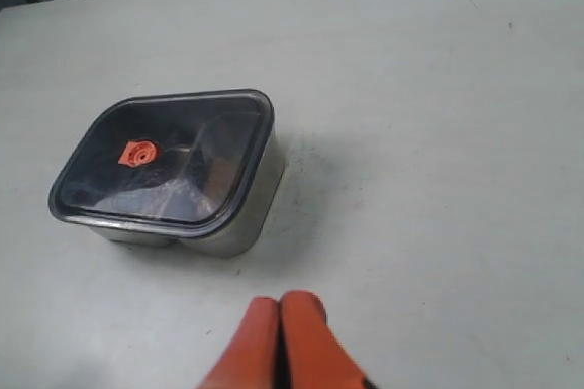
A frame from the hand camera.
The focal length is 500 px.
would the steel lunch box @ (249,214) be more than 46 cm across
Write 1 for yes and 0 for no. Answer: 0
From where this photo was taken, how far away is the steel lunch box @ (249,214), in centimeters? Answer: 42.6
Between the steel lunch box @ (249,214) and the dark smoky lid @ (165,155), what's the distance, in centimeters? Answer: 10.6
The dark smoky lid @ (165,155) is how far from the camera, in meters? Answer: 0.467
